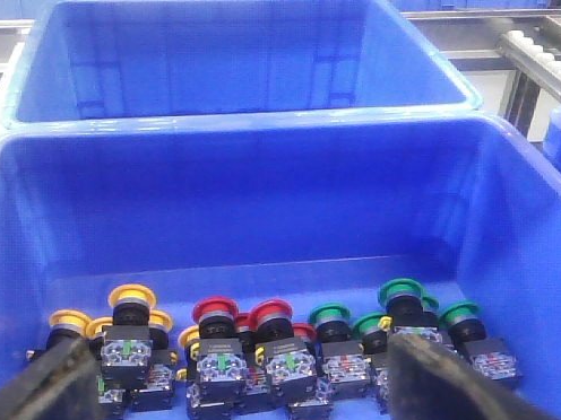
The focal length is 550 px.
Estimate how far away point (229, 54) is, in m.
0.742
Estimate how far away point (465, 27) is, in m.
1.125
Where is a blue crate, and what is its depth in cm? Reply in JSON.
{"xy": [324, 61], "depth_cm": 76.0}
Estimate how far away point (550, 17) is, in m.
1.150
